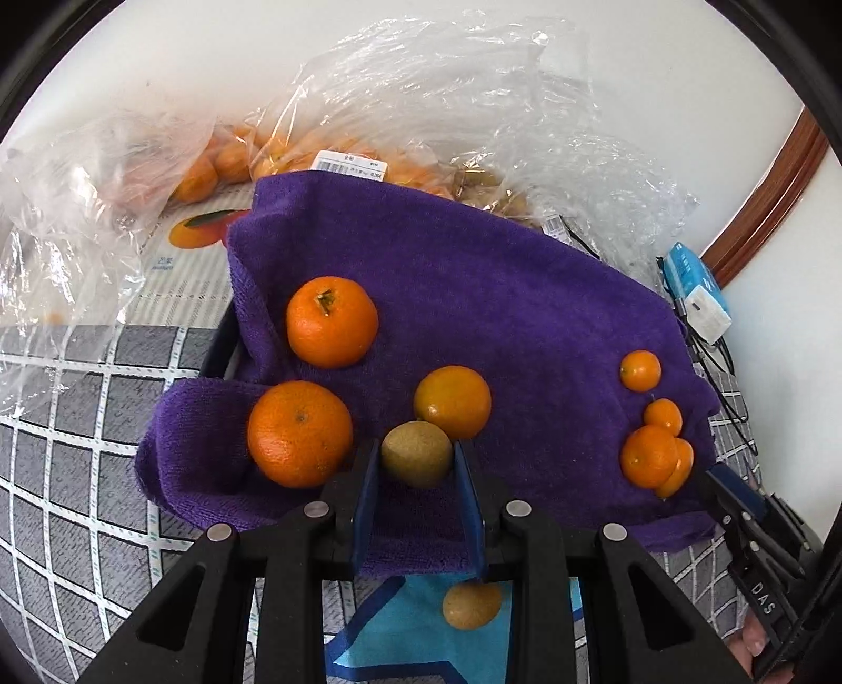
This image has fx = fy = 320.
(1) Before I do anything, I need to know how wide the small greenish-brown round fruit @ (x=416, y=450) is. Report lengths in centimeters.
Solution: 2.5
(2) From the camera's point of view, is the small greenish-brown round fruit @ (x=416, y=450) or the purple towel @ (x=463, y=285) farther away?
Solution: purple towel
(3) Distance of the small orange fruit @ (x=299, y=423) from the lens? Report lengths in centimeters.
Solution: 10.5
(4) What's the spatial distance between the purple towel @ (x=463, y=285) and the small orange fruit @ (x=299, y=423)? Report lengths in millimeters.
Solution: 141
